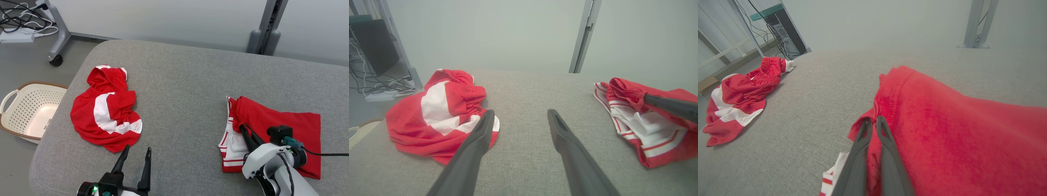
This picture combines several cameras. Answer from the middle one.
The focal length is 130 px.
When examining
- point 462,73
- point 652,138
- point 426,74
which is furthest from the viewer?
point 426,74

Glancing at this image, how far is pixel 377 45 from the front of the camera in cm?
127.1

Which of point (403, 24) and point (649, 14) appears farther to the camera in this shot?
point (403, 24)

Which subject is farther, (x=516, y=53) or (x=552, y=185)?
(x=516, y=53)

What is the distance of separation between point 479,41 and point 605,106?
0.681m

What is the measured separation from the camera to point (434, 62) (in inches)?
31.27

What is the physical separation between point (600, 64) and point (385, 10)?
115.8 centimetres

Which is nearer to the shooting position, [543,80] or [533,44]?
[543,80]

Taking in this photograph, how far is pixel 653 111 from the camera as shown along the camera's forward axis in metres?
0.209

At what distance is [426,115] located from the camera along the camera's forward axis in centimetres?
19.9

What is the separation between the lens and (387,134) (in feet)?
0.735

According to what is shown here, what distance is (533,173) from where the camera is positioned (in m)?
0.174

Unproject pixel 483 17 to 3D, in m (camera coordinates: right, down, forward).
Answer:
(-0.194, -0.420, 0.644)

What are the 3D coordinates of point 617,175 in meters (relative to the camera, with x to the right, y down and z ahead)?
(0.124, 0.094, 0.172)

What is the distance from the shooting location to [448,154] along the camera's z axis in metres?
0.181

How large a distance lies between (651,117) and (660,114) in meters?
0.013

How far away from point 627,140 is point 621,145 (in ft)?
0.035

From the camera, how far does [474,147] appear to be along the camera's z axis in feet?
0.230

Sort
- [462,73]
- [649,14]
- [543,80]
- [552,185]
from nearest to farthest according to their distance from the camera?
1. [552,185]
2. [462,73]
3. [543,80]
4. [649,14]

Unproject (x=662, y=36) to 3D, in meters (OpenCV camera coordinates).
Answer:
(0.698, -0.342, 0.632)

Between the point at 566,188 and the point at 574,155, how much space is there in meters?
0.125

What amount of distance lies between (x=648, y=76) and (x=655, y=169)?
843 mm

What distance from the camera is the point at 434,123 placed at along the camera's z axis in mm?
198
